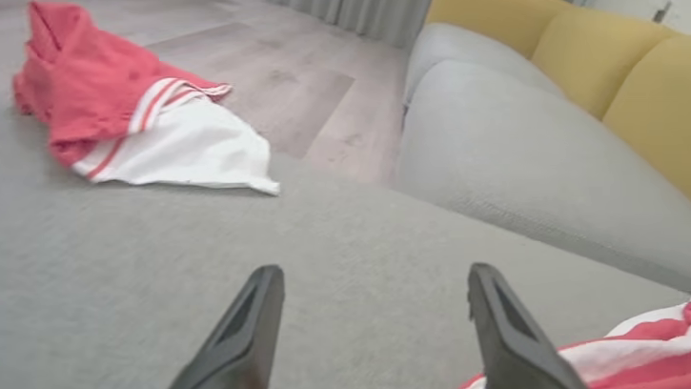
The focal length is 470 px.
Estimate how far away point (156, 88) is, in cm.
35.4
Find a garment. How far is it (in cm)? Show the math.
Pixel: (141, 129)
Edges: (25, 62), (275, 194)
Size in pixels = sqrt((275 - 25)^2 + (194 - 62)^2) = 283 px
Physical size: about 19.1 cm
Depth = focal length * physical size / size in pixels = 470 * 19.1 / 283 = 31.7 cm
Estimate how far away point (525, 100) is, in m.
1.128
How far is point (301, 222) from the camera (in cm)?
32.2
